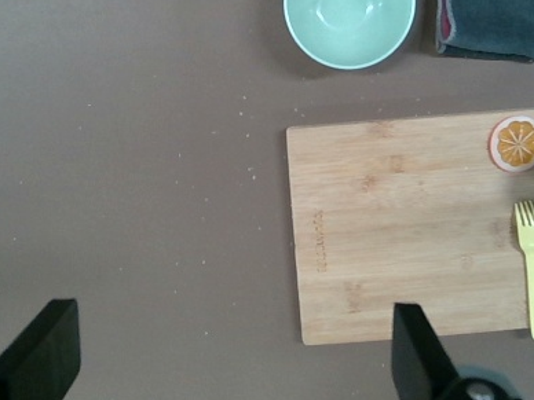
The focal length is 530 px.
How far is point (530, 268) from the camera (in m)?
0.554
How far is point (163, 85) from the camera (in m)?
0.543
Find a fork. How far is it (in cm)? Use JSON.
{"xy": [530, 235], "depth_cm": 54.1}
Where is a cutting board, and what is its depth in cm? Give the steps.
Position in the image: (402, 202)
Endpoints: (446, 116), (463, 333)
Apparent size = sqrt((463 - 446)**2 + (333 - 116)**2) = 218 px
True size ~ 23.8 cm
Distance from the camera = focal length * true size / apparent size = 530 * 23.8 / 218 = 57.9 cm
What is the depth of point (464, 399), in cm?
10.2
